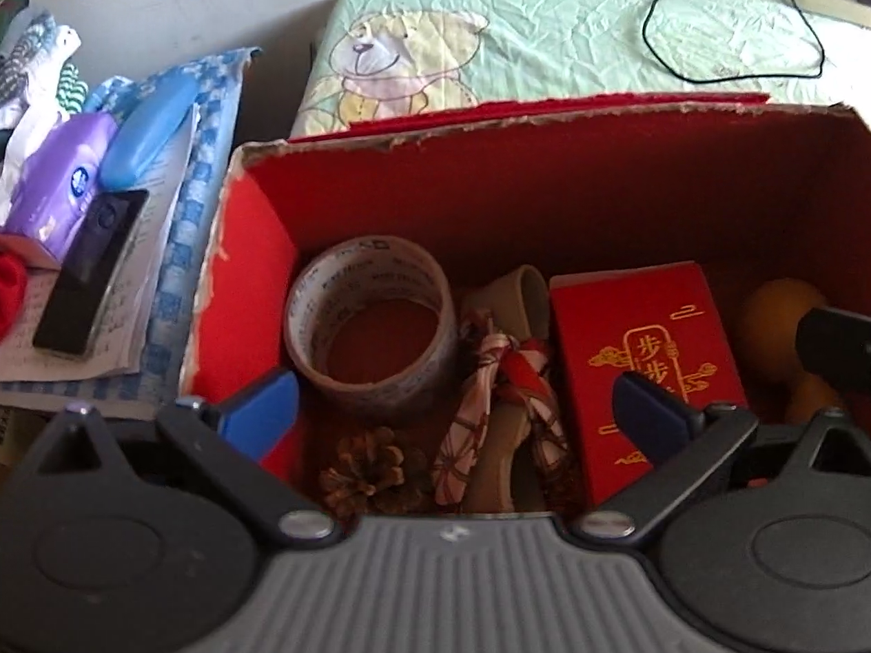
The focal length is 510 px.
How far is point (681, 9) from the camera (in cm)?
45.3
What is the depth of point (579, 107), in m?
0.190
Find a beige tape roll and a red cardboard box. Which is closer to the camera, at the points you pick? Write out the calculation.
Beige tape roll: pixel (360, 272), depth ≈ 26.2 cm
Red cardboard box: pixel (754, 194), depth ≈ 23.0 cm
Compare the depths: 23.0 < 26.2
Answer: red cardboard box
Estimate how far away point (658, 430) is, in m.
0.105
